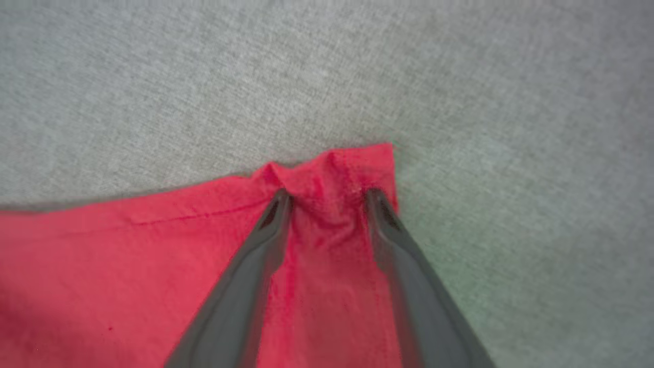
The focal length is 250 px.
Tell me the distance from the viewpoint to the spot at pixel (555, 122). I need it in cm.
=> 8.6
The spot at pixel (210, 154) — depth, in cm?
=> 9.3
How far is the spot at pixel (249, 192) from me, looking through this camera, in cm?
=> 9.6
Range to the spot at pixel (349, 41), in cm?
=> 8.4
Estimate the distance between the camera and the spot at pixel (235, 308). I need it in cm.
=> 6.1
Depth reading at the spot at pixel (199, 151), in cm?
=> 9.3
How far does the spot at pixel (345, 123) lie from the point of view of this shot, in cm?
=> 8.9
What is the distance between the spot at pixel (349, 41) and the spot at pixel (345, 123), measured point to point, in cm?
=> 2.7
